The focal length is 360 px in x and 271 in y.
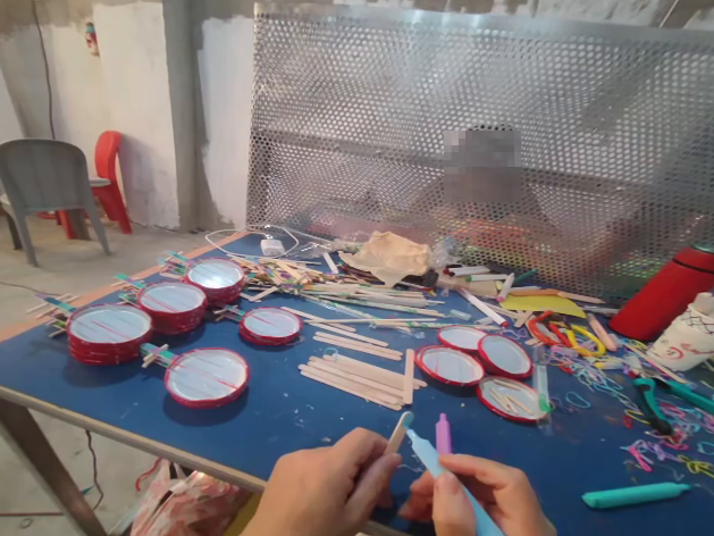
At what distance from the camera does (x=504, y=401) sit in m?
0.385

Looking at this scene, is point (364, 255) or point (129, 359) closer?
point (129, 359)

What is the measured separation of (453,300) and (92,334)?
50.7 cm

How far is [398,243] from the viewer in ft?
2.180

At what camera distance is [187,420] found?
0.286 meters

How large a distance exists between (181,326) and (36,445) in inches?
12.40

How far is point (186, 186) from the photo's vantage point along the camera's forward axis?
2489 millimetres

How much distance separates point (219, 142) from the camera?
2.278 metres

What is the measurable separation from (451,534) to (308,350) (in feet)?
0.850

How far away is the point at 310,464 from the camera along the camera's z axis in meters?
0.217

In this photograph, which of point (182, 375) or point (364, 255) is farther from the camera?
point (364, 255)

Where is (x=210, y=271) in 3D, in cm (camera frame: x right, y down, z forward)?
(-19.7, 0.6, 46.5)

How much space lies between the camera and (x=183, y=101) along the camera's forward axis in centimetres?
214.9

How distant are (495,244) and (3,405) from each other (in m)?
0.809

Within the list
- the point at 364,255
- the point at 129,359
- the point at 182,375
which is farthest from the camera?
the point at 364,255

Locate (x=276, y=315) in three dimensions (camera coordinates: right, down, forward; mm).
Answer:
(-102, 79, 441)

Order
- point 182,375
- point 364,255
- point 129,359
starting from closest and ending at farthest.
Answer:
1. point 182,375
2. point 129,359
3. point 364,255

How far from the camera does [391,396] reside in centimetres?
35.5

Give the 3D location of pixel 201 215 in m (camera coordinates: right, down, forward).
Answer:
(-1.215, -0.535, 2.739)

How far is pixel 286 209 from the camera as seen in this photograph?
2.569ft

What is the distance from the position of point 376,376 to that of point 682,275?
0.493m

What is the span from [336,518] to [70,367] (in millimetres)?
303

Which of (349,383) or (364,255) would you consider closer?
(349,383)
